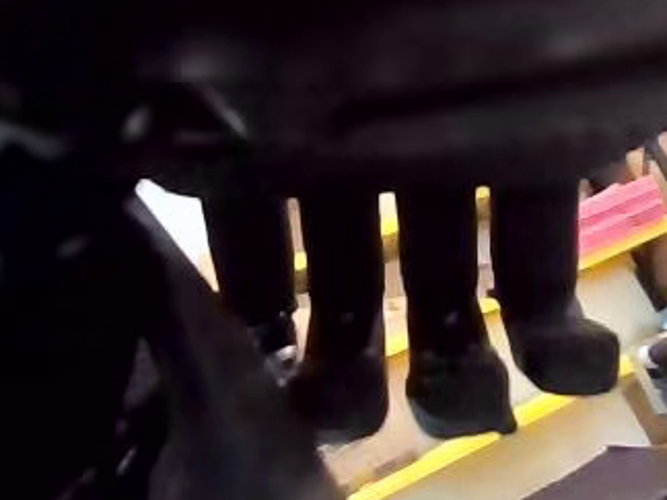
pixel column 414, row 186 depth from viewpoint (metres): 0.076
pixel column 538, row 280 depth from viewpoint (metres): 0.115
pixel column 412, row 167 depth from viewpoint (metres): 0.068
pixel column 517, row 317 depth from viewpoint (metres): 0.119
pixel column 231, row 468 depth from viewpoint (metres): 0.065
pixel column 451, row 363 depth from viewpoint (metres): 0.117
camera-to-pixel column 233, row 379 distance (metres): 0.070
